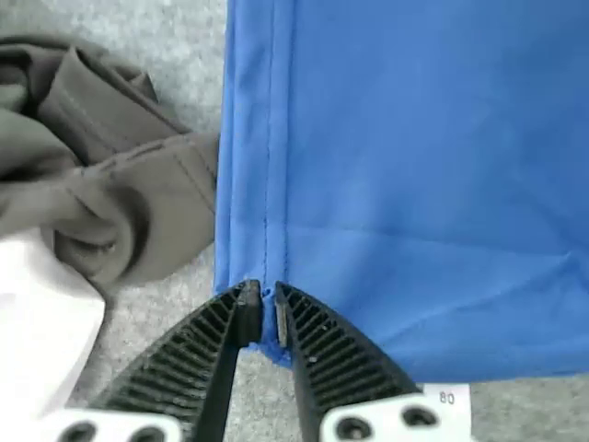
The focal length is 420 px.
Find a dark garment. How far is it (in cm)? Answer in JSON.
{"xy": [60, 158], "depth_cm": 14.5}
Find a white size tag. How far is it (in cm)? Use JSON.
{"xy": [453, 396], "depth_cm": 16.7}
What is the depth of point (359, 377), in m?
0.086
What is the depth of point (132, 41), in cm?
14.7
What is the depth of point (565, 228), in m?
0.152
